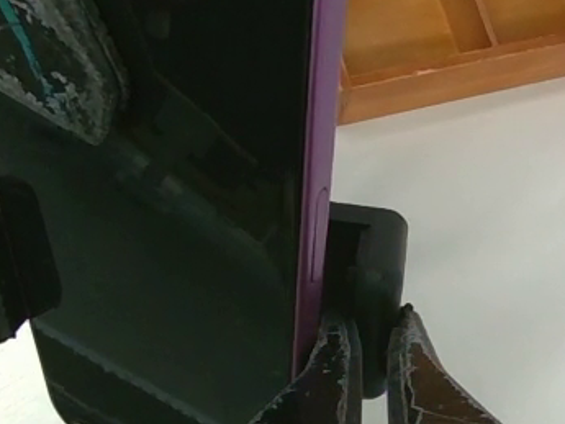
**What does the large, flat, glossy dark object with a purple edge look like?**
It looks like a phone.

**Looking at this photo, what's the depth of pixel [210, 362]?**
About 14.8cm from the camera.

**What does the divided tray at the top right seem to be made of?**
Wood

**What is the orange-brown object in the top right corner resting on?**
It is resting on a white surface.

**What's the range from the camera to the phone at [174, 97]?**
Somewhere near 11.3cm.

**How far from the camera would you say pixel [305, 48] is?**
It's 9.7cm away.

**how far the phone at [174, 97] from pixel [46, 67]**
1.9cm

